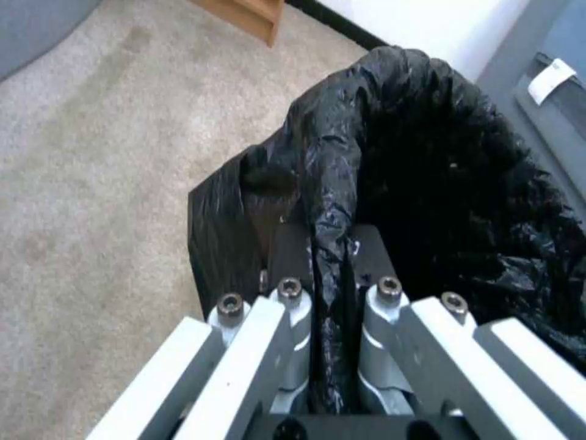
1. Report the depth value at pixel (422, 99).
160 mm
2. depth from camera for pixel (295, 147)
123 mm
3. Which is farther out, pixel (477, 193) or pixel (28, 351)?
pixel (28, 351)
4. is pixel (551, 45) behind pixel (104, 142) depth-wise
yep
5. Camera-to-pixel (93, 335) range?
362 mm
